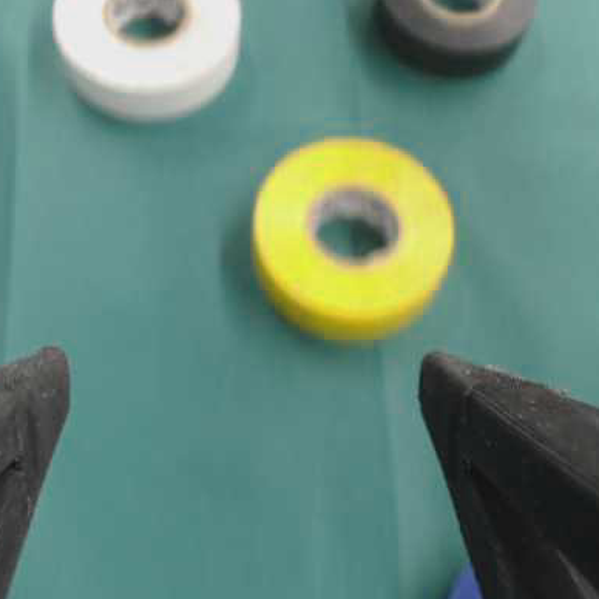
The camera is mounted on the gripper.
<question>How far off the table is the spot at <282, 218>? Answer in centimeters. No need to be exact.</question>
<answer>2 centimeters</answer>
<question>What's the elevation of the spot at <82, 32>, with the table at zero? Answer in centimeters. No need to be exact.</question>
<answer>2 centimeters</answer>
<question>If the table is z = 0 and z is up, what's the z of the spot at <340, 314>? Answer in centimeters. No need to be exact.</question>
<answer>2 centimeters</answer>
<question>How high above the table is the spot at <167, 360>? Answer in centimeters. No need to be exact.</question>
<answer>0 centimeters</answer>
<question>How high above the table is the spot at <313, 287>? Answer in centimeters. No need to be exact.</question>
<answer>2 centimeters</answer>
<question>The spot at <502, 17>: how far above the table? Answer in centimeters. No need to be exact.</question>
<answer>2 centimeters</answer>
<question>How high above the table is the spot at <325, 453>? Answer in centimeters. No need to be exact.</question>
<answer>0 centimeters</answer>
